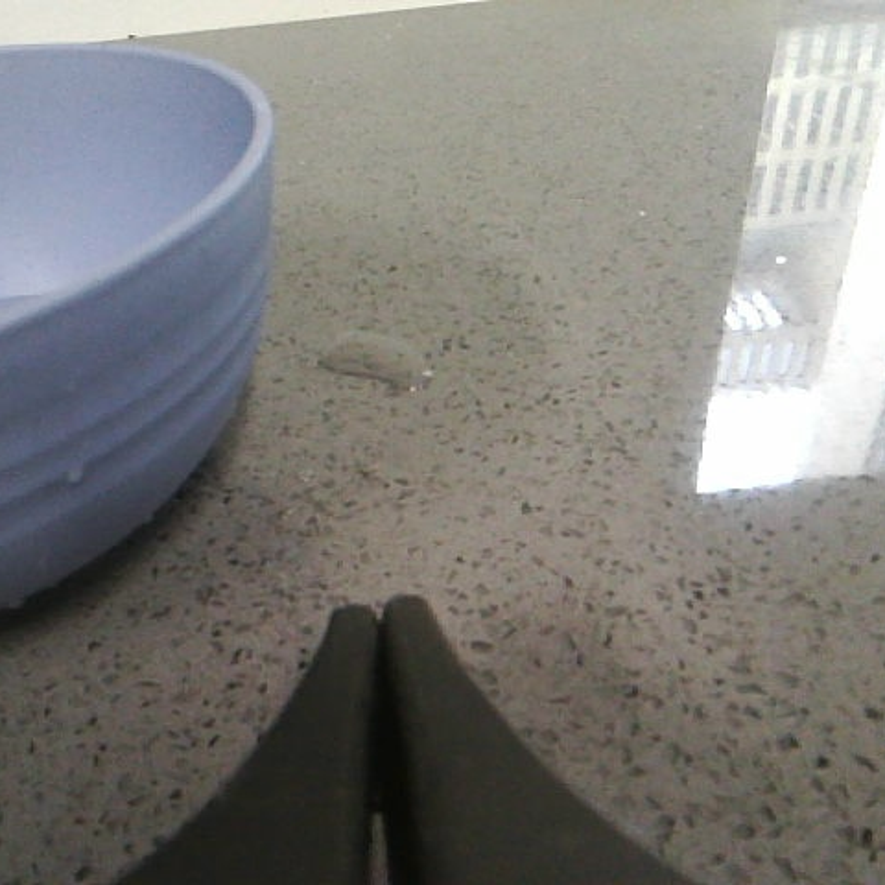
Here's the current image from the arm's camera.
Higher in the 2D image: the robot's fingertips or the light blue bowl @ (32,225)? The light blue bowl @ (32,225)
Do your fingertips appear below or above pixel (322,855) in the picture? Above
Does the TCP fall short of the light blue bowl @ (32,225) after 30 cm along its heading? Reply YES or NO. NO
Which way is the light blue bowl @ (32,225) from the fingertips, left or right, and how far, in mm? Left 86 mm
